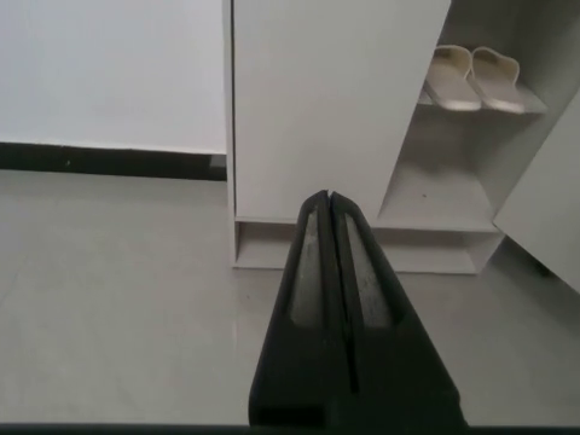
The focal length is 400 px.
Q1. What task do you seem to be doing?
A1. Possibly fetching or storing footwear in a cabinet.

Q2. From the camera, how far is the white slippers @ [480, 75]? No need to be exact.
A2. Its depth is about 20 inches.

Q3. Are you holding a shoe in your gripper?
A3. No, nothing is held.

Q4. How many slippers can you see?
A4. There are two slippers.

